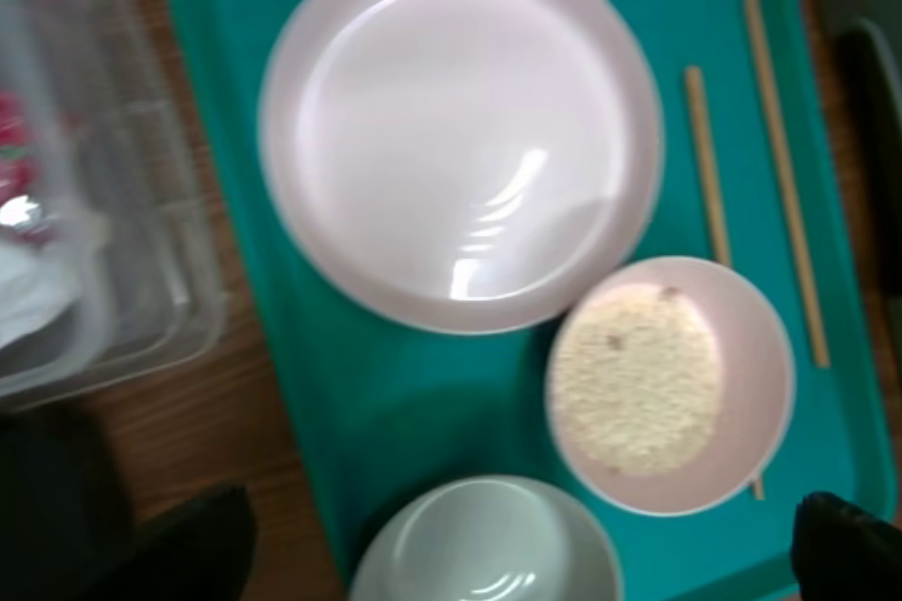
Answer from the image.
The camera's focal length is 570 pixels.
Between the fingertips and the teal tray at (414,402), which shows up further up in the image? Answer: the teal tray at (414,402)
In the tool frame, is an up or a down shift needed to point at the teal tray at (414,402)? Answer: down
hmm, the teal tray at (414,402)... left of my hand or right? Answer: left
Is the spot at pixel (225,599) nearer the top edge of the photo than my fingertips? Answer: no
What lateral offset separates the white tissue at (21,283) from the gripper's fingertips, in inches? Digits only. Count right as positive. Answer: -8.4
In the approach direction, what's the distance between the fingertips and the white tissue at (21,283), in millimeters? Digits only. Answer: 146
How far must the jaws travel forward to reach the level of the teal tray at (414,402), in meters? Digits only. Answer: 0.165
